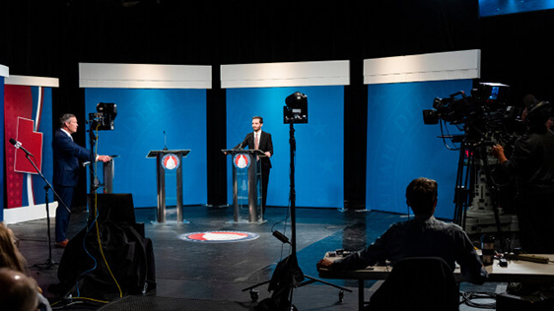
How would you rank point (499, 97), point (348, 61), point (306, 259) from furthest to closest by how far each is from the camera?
point (348, 61), point (306, 259), point (499, 97)

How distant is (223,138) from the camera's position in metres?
11.9

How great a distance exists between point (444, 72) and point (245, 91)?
3.65 metres

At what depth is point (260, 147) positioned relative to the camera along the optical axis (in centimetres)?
994

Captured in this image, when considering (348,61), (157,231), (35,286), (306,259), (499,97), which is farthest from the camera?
(348,61)

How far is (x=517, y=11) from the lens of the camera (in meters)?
5.92

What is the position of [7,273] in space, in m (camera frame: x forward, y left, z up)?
(1.37, 0.59, -0.26)

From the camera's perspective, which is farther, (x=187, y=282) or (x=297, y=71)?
(x=297, y=71)

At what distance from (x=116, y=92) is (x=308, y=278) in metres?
6.91

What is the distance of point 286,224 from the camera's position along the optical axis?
919 centimetres

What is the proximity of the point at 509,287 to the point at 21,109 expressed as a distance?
768cm

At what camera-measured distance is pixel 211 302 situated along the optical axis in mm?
5129

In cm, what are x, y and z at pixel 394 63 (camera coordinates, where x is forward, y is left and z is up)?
(1024, -188, 147)

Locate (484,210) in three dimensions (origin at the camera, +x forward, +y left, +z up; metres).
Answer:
(7.90, -2.57, -0.68)

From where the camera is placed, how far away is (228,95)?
11618 millimetres

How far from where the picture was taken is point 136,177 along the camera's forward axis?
1129cm

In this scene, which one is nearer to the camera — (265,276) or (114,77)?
(265,276)

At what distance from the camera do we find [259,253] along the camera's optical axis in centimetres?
712

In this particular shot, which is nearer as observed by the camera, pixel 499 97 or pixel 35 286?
pixel 35 286

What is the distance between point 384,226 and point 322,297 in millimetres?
3864

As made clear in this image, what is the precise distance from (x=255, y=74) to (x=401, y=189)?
10.9 feet

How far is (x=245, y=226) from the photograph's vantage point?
911cm

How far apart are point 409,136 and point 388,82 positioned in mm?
989
